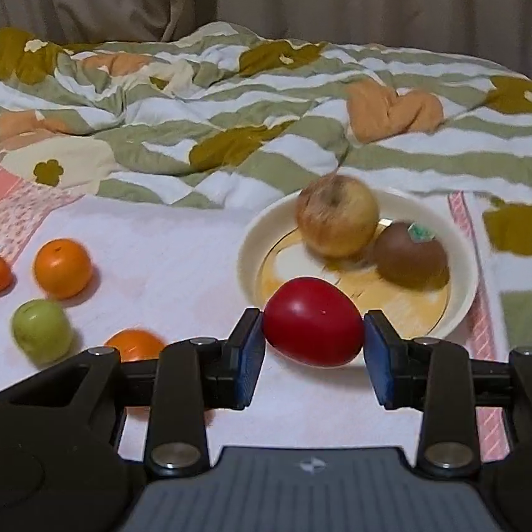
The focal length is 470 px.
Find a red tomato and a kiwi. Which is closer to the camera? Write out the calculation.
Red tomato: at (312, 323), depth ~ 13.5 cm
Kiwi: at (409, 258), depth ~ 37.5 cm
Compare the depths: 13.5 < 37.5
Closer: red tomato
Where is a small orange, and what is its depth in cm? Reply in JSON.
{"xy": [62, 266], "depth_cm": 37.5}
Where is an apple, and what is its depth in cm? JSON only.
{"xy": [42, 328], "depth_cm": 31.6}
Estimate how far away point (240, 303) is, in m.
0.391
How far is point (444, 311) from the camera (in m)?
0.365
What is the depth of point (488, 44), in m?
1.415
